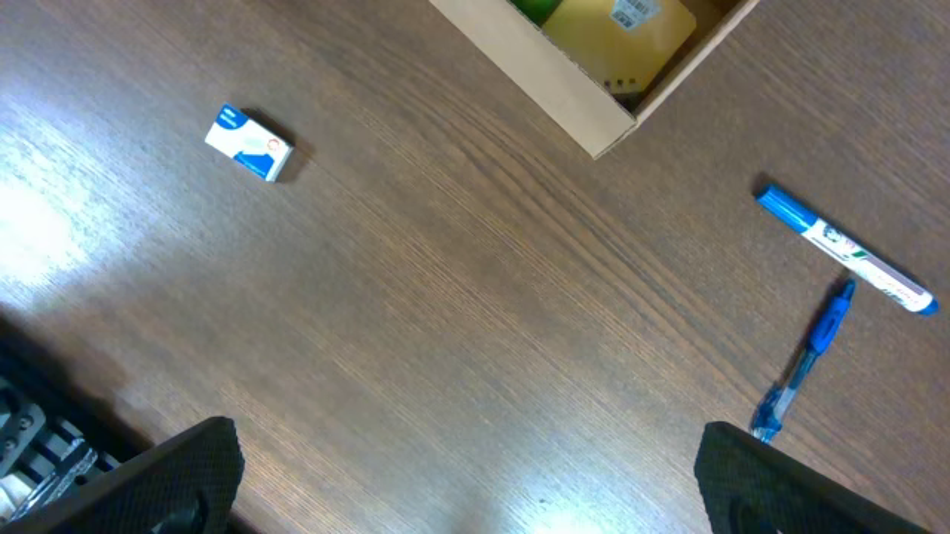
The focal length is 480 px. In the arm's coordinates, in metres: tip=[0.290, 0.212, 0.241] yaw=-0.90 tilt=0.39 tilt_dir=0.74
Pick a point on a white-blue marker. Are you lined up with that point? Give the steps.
White-blue marker: pixel (796, 215)
Spot straight below the gripper: (481, 300)
Offset right in the picture ≈ 0.210 m
Offset up in the picture ≈ 0.060 m
Picture right, in the arm's axes = (cos(yaw), sin(yaw)) = (cos(-0.90), sin(-0.90)) = (0.622, -0.783)
Picture up, in the arm's axes = (-sin(yaw), cos(yaw)) = (0.783, 0.622)
Move = offset right · picture right + offset up · picture up = 0.210 · (0.622, -0.783) + 0.060 · (0.783, 0.622) = (0.178, -0.127) m
Goal = tip + move = (0.290, 0.212) + (0.178, -0.127) = (0.468, 0.085) m
Length of the move = √(0.178² + (-0.127)²) = 0.219 m
Lined up (within 0.02 m)? 0.219 ≥ 0.02, so no
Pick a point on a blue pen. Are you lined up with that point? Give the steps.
Blue pen: pixel (766, 420)
Spot straight below the gripper: (481, 300)
Offset right in the picture ≈ 0.201 m
Offset up in the picture ≈ -0.083 m
Picture right, in the arm's axes = (cos(yaw), sin(yaw)) = (cos(-0.90), sin(-0.90)) = (0.622, -0.783)
Picture up, in the arm's axes = (-sin(yaw), cos(yaw)) = (0.783, 0.622)
Move = offset right · picture right + offset up · picture up = 0.201 · (0.622, -0.783) + (-0.083) · (0.783, 0.622) = (0.060, -0.209) m
Goal = tip + move = (0.290, 0.212) + (0.060, -0.209) = (0.350, 0.003) m
Length of the move = √(0.060² + (-0.209)²) = 0.217 m
Lined up (within 0.02 m)? 0.217 ≥ 0.02, so no
